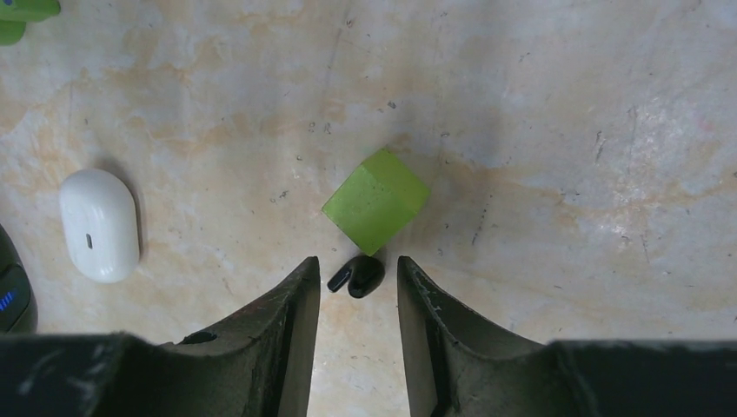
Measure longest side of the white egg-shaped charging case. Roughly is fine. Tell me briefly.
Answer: Looks like 6 centimetres.
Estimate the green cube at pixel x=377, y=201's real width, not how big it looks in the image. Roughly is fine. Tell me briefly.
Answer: I'd say 3 centimetres.
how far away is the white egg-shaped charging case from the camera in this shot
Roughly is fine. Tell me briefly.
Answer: That's 19 centimetres.
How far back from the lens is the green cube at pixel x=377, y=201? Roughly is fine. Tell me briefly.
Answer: The camera is 13 centimetres from the green cube at pixel x=377, y=201.
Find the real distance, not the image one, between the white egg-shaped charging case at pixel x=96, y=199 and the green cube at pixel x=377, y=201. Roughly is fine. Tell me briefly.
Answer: Roughly 16 centimetres in a straight line.
